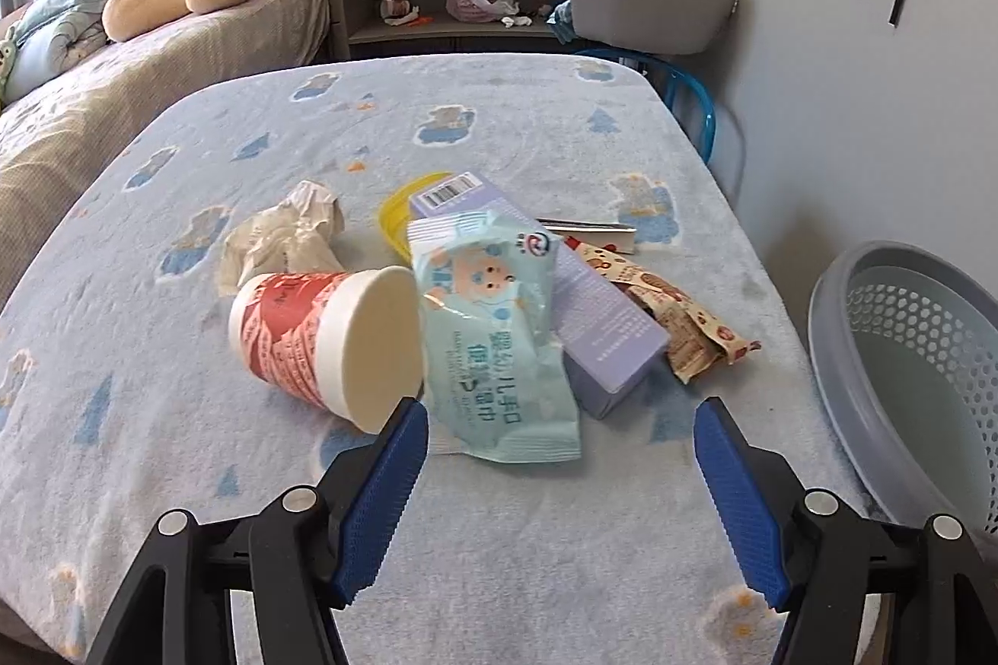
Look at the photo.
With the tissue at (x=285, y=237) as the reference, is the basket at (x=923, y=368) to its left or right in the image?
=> right
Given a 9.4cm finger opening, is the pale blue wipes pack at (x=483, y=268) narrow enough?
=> Yes.
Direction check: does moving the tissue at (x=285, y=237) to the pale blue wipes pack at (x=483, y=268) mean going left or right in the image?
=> right
